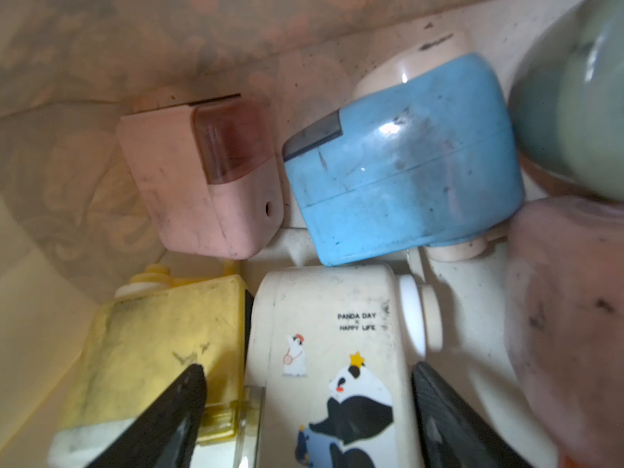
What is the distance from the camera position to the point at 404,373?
0.09 metres

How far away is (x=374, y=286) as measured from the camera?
0.11 meters

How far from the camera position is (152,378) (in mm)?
102

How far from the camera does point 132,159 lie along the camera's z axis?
0.437ft

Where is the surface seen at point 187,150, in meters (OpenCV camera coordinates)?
(-0.058, -0.036, 0.120)

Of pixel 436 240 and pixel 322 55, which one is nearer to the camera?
pixel 436 240

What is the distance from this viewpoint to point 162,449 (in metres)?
0.07

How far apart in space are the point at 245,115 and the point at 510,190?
12.3 cm

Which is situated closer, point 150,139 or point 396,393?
point 396,393

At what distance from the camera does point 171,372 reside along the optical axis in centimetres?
10.2

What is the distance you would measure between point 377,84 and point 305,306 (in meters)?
0.08

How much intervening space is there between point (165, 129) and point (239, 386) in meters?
0.11

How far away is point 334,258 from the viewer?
0.11 metres

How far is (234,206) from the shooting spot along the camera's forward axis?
0.13 metres

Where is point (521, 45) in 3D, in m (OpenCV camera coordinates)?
(0.082, -0.069, 0.102)

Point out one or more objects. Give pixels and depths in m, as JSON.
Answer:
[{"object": "white panda-printed plastic sharpener", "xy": [332, 324], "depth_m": 0.100}]

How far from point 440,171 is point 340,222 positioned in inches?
1.60

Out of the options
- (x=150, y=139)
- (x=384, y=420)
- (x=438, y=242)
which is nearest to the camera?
(x=384, y=420)
